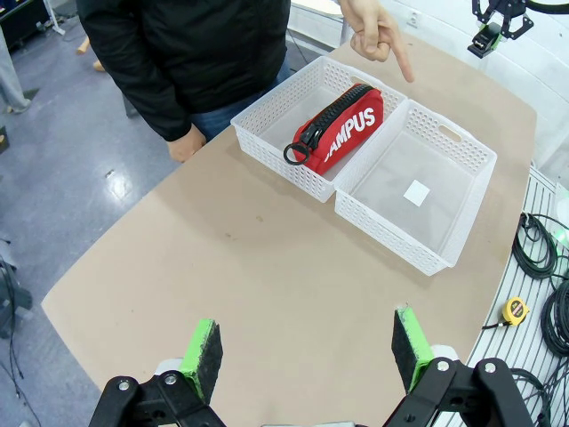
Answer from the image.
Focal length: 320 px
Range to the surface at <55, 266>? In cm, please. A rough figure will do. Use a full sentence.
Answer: From the viewpoint of this photo, the surface at <55, 266> is 137 centimeters away.
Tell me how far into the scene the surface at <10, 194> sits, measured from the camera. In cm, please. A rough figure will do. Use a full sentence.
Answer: The range from the camera to the surface at <10, 194> is 158 centimeters.
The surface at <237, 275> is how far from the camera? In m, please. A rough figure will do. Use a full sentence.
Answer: The distance between the lens and the surface at <237, 275> is 0.47 meters.
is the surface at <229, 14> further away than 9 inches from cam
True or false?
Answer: True
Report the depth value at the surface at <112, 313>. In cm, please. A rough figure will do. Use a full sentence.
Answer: From where the picture was taken, the surface at <112, 313> is about 43 centimeters away.
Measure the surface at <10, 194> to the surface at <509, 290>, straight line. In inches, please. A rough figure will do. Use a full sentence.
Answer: Going straight from the surface at <10, 194> to the surface at <509, 290> covers 101 inches.
